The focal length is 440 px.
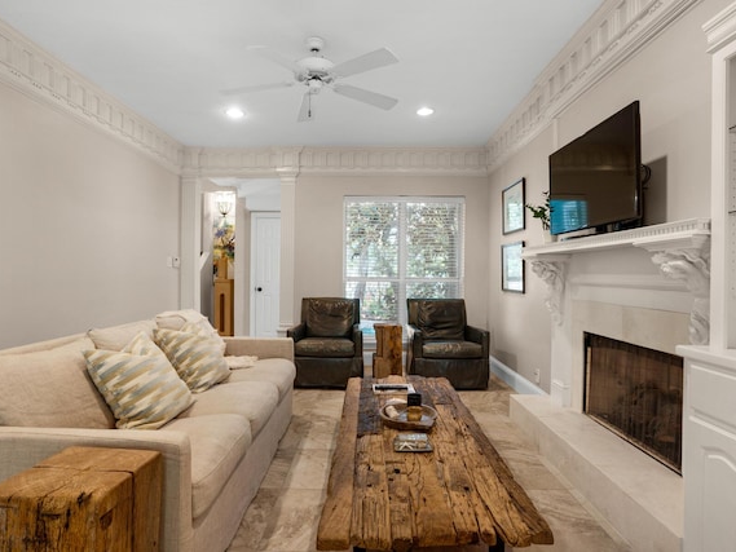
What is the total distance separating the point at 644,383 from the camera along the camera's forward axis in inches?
93.2

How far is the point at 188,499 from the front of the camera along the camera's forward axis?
142 cm

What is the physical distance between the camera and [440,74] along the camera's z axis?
3.40 m

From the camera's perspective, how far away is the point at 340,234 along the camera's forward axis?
17.9 ft

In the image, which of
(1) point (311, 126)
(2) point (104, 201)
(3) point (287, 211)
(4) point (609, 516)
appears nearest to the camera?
(4) point (609, 516)

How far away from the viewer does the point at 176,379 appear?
2.11 metres

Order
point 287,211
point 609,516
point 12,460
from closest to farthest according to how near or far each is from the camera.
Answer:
point 12,460
point 609,516
point 287,211

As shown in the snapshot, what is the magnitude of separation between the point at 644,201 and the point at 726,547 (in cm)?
162

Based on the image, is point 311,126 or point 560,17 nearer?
point 560,17

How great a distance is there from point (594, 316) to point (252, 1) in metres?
2.78

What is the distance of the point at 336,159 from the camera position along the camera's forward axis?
213 inches

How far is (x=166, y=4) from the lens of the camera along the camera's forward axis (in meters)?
2.53

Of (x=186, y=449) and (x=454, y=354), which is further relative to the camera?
(x=454, y=354)

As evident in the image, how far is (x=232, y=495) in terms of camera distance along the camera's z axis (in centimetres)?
187

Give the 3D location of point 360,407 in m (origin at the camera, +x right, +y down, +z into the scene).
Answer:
(-0.04, 0.75, 2.48)

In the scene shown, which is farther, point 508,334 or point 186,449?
point 508,334

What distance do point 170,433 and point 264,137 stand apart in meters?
4.19

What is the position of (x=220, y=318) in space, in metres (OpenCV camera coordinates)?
(-2.42, 0.70, 7.19)

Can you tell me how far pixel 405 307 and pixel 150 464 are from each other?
14.3 feet

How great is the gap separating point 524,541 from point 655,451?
1434 mm

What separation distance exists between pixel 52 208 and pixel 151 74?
50.4 inches

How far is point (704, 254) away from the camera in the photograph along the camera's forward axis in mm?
1701

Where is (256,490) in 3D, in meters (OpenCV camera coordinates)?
(-0.58, 1.12, 2.29)
